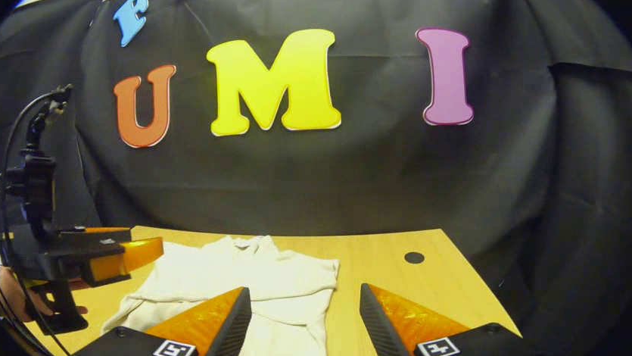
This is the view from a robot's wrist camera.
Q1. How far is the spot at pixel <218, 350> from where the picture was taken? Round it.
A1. 3 inches

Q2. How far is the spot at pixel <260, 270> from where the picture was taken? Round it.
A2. 22 inches

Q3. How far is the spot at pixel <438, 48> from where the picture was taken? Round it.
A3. 19 inches

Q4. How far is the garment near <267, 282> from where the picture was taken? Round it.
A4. 20 inches

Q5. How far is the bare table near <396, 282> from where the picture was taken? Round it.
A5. 19 inches

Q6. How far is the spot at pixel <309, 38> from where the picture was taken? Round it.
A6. 21 inches

